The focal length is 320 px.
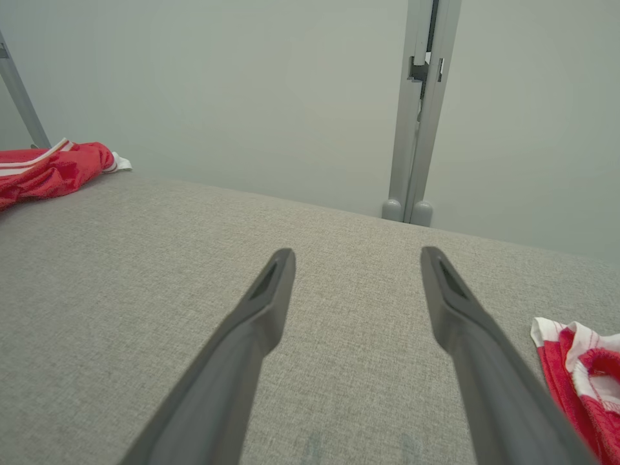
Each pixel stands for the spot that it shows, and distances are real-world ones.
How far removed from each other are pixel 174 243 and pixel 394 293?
0.203m

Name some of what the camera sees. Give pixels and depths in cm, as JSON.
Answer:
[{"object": "grey woven cushion", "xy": [127, 271], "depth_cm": 27.4}]

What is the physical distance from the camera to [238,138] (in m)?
0.689

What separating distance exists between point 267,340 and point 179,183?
39.0 centimetres

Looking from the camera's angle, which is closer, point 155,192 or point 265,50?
point 155,192

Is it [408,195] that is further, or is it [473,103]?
[408,195]

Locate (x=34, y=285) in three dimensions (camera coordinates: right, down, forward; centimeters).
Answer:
(-21.6, 4.1, 26.7)

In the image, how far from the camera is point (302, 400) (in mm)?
177

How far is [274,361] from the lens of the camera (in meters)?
0.197

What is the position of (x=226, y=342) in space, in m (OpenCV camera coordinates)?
(-0.018, 0.024, 0.073)

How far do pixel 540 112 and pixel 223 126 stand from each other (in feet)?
1.933

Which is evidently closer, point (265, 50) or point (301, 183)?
point (265, 50)

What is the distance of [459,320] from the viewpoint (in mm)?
76

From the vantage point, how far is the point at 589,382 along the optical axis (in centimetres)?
15.7

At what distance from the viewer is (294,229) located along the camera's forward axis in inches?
12.74

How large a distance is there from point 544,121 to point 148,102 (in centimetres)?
77.6

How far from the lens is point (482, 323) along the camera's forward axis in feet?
0.239

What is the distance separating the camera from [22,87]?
84.4 cm
